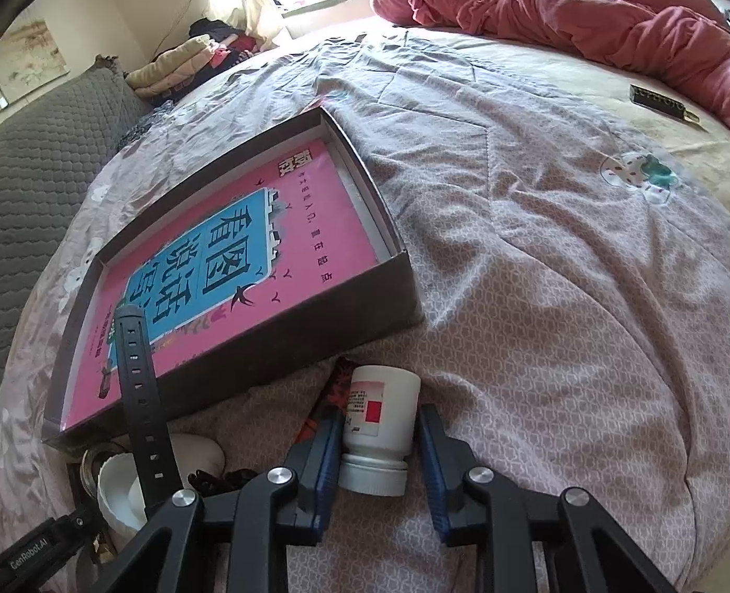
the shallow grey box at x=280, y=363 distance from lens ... 13.7 centimeters
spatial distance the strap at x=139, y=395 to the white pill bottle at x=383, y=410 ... 10.2 centimeters
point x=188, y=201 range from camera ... 28.5 centimeters
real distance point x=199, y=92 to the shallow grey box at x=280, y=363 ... 153.1 centimeters
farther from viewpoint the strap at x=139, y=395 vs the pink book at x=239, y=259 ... the pink book
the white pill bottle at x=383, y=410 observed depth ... 10.2 centimeters
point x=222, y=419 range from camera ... 14.3 centimeters
